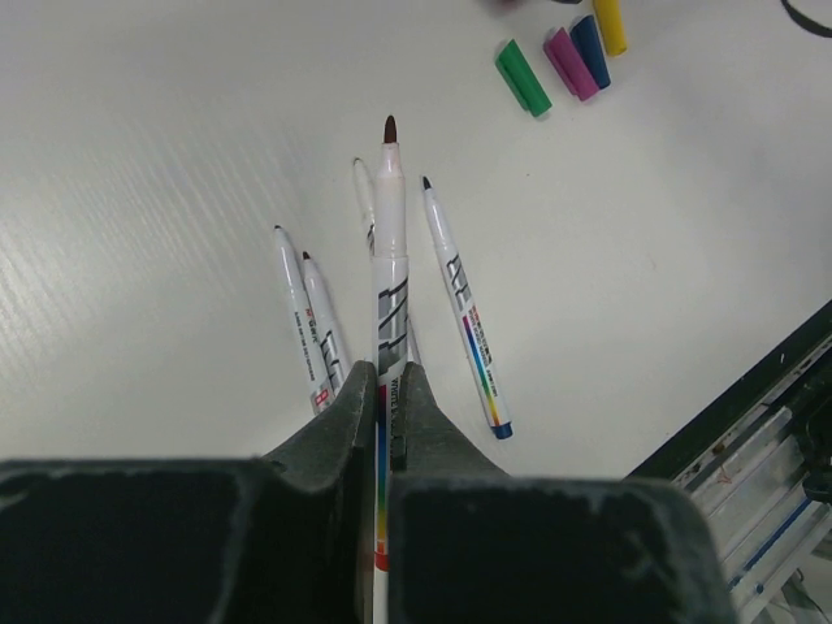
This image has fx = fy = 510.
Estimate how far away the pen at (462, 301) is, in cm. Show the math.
Actual size ~ 13.5 cm
Opposite edges: (424, 177), (504, 439)
Size in pixels = sqrt((504 - 424)**2 + (439 - 177)**2) = 274 px
Distance = focal length * actual size / size in pixels = 510 * 13.5 / 274 = 25.1 cm
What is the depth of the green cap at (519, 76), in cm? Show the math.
Actual size ~ 3.9 cm
Opposite edges: (503, 49), (541, 113)
Size in pixels = sqrt((541 - 503)**2 + (113 - 49)**2) = 74 px
Distance = focal length * actual size / size in pixels = 510 * 3.9 / 74 = 26.9 cm
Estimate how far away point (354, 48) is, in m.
0.246
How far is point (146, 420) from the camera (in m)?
0.199
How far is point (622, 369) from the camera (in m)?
0.290
